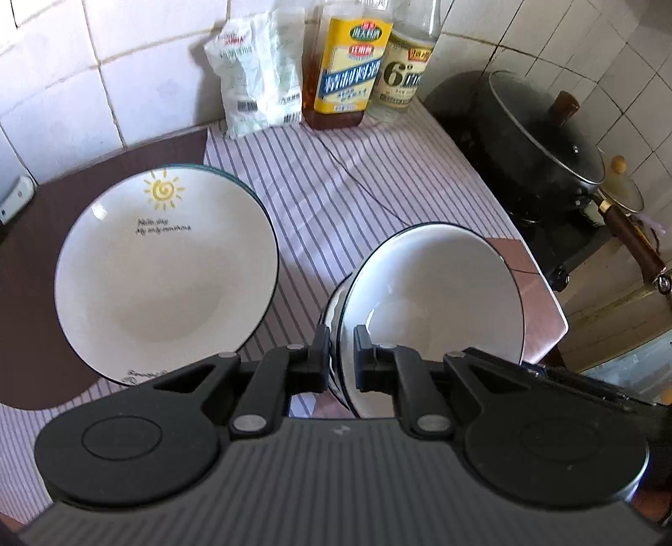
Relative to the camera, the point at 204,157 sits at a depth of 32.9 centimeters.
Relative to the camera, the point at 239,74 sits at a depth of 28.1 centimeters.
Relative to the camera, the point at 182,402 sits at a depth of 6.2 centimeters.
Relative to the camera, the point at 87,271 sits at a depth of 20.9 centimeters.
